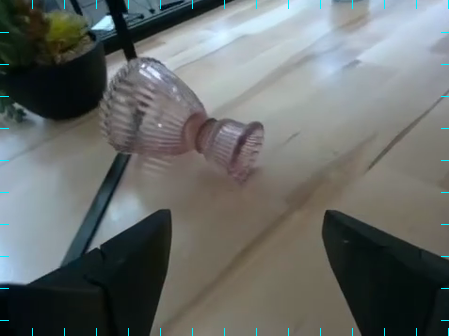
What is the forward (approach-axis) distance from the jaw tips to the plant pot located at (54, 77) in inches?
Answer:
6.7 in
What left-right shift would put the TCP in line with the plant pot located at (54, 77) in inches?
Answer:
6.0 in left
